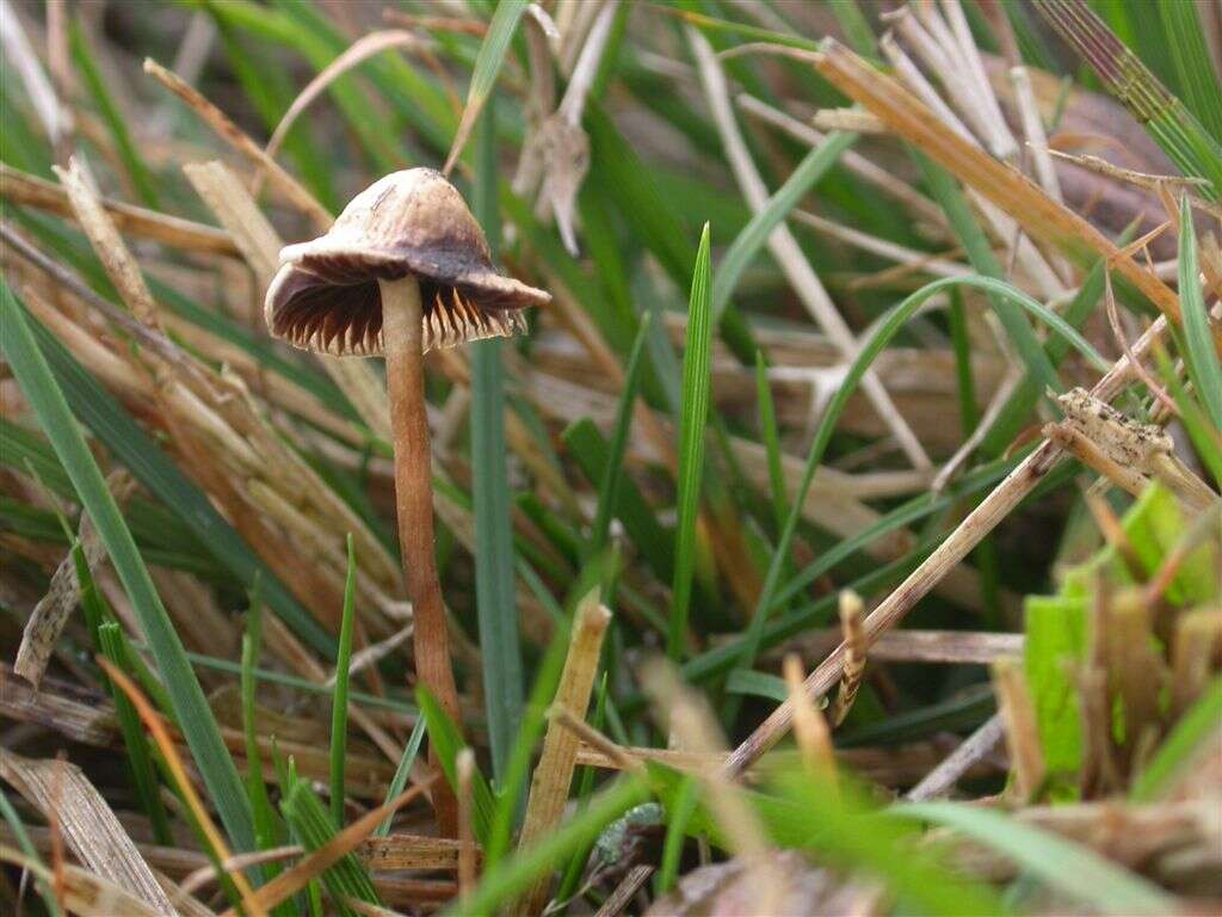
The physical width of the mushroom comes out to 0.018m.
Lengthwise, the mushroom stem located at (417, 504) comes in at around 0.040m.
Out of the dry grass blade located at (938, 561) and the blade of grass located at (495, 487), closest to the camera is the dry grass blade.
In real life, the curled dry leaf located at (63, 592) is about 0.017m long.
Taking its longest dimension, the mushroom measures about 0.046m.
